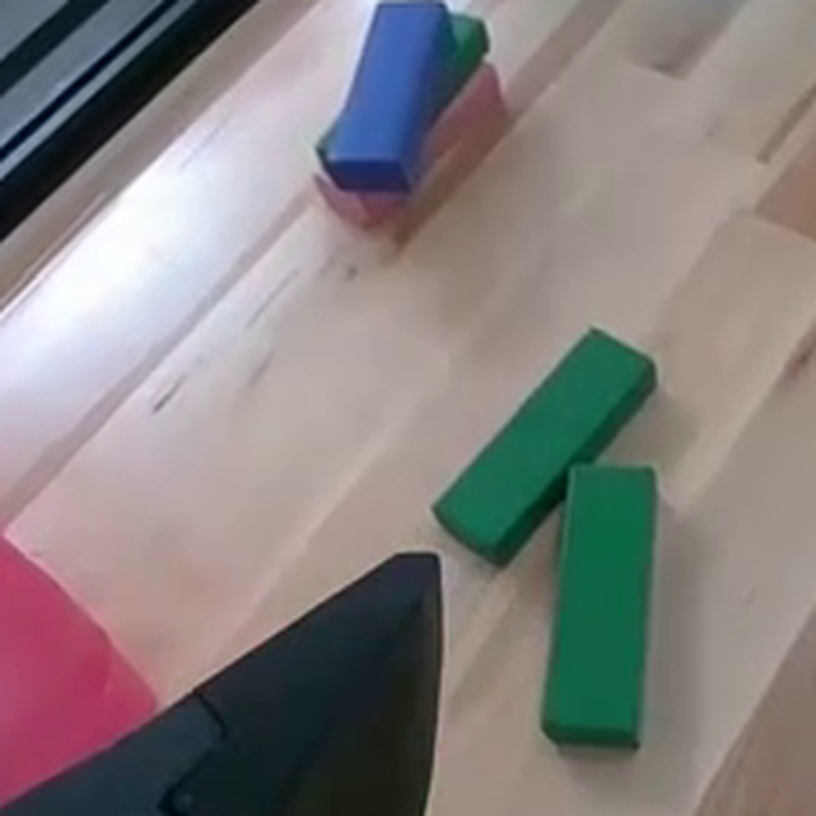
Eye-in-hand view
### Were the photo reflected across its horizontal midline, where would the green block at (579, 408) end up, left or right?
right

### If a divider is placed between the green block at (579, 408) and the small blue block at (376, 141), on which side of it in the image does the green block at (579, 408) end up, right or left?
right

